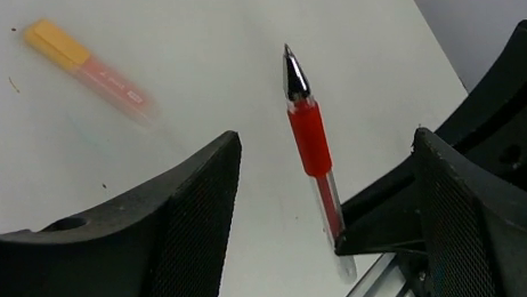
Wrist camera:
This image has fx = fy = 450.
In a photo editor, should I drag the orange-peach pen at (86,64) right or left to bring it horizontally closer to the red pen at (308,134)?
A) right
B) left
A)
If the two vertical halves of the frame changed places, would the orange-peach pen at (86,64) be found to the left of the centre line?
A) yes
B) no
B)
